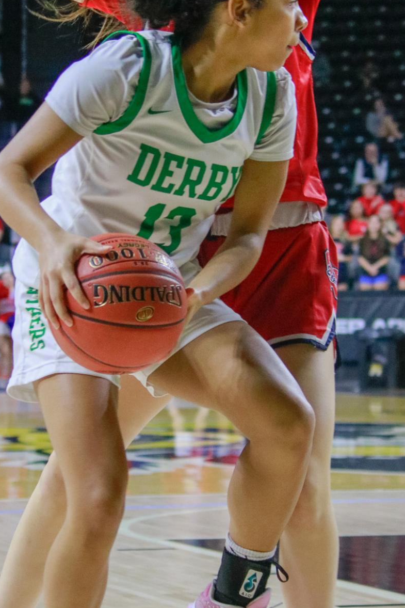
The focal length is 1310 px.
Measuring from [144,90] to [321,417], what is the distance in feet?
2.67

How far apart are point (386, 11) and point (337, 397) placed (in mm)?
7909

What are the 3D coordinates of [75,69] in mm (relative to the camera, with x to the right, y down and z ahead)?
(-248, -457, 2533)

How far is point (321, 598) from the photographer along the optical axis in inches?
114

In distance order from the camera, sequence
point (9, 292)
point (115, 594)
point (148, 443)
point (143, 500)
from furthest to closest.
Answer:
point (9, 292) > point (148, 443) > point (143, 500) > point (115, 594)

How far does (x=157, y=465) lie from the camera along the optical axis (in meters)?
7.50

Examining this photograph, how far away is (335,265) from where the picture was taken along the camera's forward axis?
3.13 m

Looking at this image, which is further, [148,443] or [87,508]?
[148,443]

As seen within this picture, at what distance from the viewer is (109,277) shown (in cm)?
238

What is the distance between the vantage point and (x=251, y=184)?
9.29 ft

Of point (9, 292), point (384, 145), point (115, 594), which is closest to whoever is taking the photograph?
point (115, 594)

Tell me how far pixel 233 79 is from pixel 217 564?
220cm

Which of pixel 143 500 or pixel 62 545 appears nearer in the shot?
pixel 62 545

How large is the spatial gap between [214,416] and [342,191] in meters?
6.38

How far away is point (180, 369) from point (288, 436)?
0.28 meters

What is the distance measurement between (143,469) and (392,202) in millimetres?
8426

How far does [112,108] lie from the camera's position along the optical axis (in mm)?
2546

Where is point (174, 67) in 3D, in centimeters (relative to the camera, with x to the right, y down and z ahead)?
(-6, -48, 265)

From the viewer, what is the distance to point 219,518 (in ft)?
18.4

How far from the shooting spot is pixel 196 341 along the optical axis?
8.79 feet

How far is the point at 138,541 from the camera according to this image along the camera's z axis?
5.01 meters

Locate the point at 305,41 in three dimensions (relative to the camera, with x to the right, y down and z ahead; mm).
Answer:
(242, -619, 3056)

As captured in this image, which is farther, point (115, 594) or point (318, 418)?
point (115, 594)
